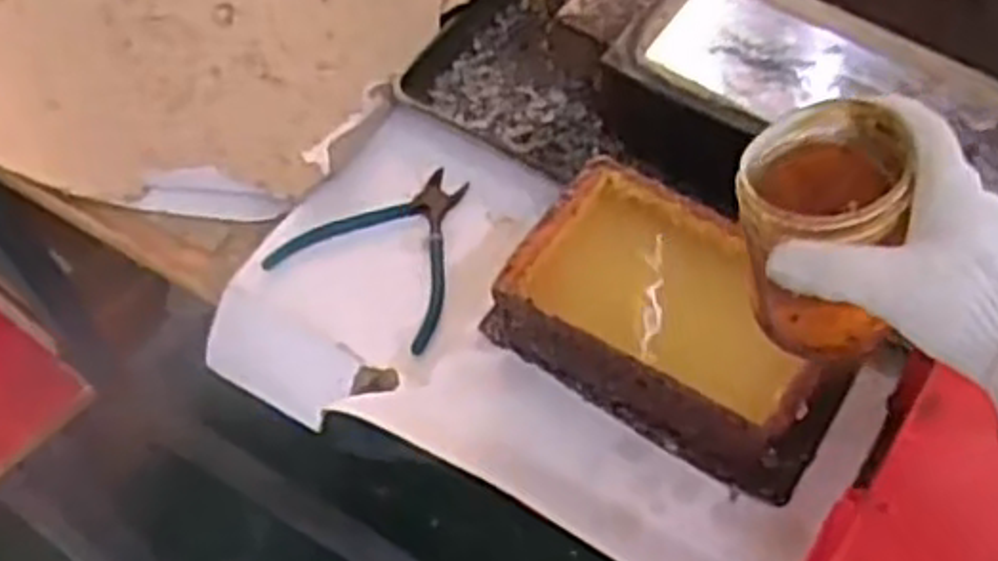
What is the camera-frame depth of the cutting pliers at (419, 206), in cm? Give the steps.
Opposite edges: (267, 254), (428, 347)
Real size parallel to the image plane ≈ 13.0 cm
Size in pixels = sqrt((428 - 267)^2 + (347 - 254)^2) = 186 px
Focal length ≈ 1130 px
Depth = focal length * real size / size in pixels = 1130 * 13.0 / 186 = 79.0 cm
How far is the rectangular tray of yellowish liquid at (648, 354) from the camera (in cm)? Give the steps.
Opposite edges: (528, 231), (833, 421)
Real size parallel to the image plane ≈ 23.2 cm
Size in pixels = sqrt((833 - 528)^2 + (421 - 231)^2) = 359 px
Depth = focal length * real size / size in pixels = 1130 * 23.2 / 359 = 73.0 cm
